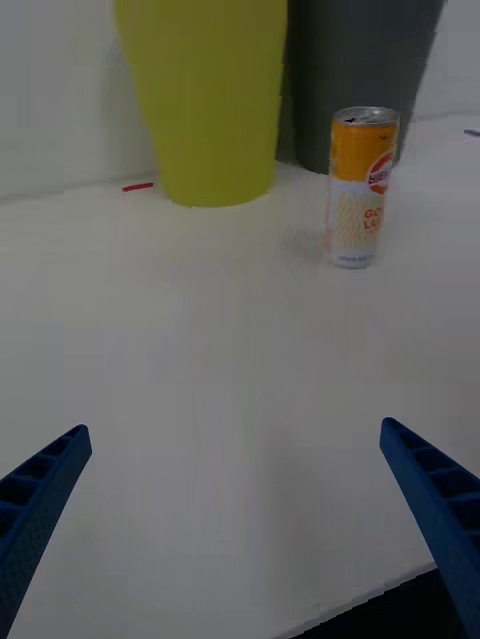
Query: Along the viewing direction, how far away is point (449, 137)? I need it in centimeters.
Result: 65.6 cm
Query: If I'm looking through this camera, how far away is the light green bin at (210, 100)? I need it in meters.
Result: 0.420 m
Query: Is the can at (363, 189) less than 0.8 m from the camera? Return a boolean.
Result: true
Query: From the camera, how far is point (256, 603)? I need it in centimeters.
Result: 18.3 cm
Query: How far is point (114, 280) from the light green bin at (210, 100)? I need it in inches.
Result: 8.6 in
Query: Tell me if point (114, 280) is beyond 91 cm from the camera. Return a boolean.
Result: false
